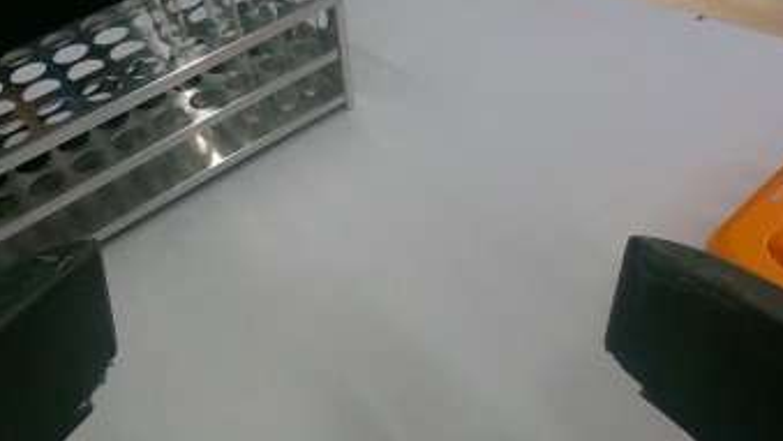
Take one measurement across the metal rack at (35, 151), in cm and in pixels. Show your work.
Actual size ≈ 11.6 cm
Opposite edges: (66, 26), (149, 214)
Size in pixels = √((149 − 66)² + (214 − 26)²) = 206 px
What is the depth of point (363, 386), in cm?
20.3
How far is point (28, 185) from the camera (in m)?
0.25
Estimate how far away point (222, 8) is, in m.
0.27
